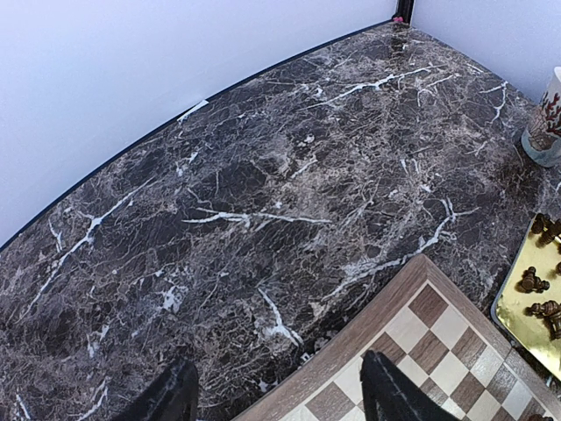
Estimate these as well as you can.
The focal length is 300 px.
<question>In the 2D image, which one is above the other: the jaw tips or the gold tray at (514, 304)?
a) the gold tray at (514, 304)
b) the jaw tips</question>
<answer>a) the gold tray at (514, 304)</answer>
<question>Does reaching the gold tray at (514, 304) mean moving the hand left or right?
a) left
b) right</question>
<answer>b) right</answer>
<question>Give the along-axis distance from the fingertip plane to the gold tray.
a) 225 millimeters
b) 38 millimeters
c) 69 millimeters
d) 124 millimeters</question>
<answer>d) 124 millimeters</answer>
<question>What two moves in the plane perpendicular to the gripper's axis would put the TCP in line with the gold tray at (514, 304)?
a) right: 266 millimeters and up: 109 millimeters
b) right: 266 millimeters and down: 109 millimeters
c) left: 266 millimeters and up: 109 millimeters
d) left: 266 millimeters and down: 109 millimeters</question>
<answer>b) right: 266 millimeters and down: 109 millimeters</answer>
